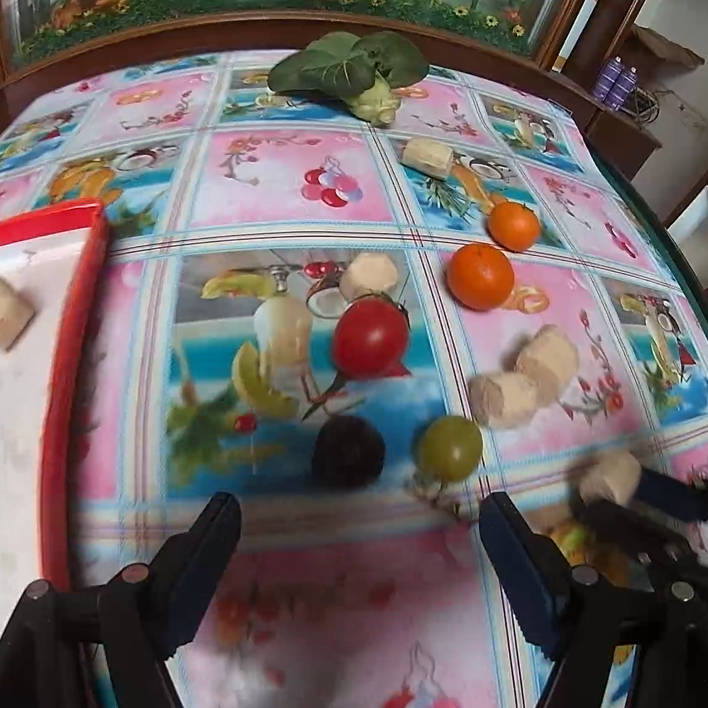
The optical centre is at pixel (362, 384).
1. The camera defines the axes x forward, y right, z up. What's the position of the dark plum relative to it in cm?
(12.7, -0.4, -1.9)
